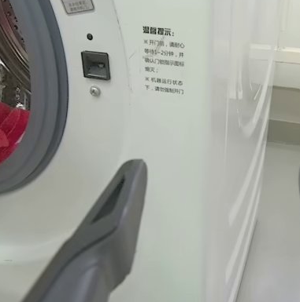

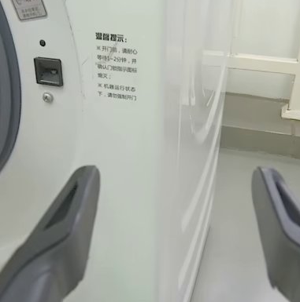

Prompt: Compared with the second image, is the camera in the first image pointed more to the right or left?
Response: left

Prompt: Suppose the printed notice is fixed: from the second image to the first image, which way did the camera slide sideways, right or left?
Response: left

